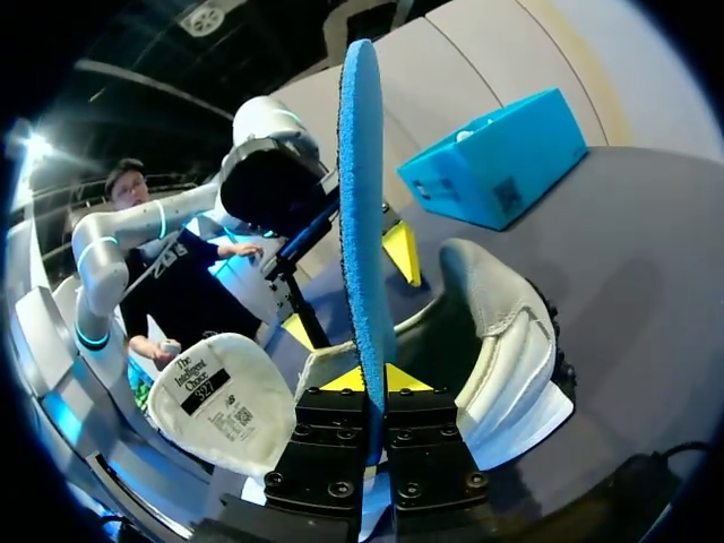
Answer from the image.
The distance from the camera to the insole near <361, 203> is 69 mm.
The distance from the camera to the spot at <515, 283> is 93 mm.
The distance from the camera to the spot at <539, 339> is 87 mm.
